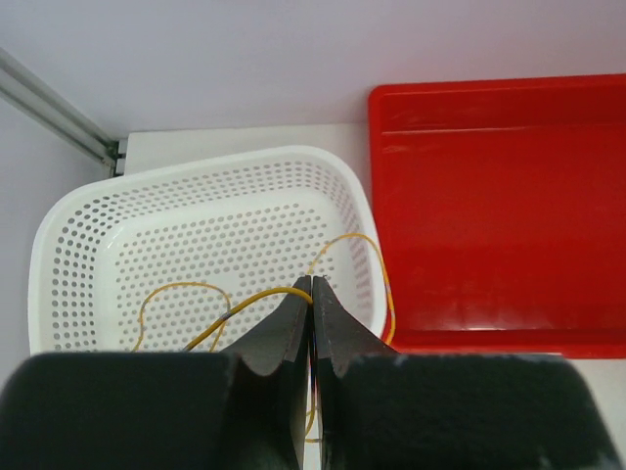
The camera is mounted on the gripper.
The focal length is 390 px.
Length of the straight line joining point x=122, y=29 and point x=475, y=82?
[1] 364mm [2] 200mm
1
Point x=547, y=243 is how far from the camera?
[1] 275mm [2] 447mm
2
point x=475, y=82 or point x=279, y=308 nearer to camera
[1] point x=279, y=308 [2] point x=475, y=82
1
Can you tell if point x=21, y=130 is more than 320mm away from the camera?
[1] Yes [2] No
1
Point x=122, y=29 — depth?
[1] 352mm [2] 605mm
1
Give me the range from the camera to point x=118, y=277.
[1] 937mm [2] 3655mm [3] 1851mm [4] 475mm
4
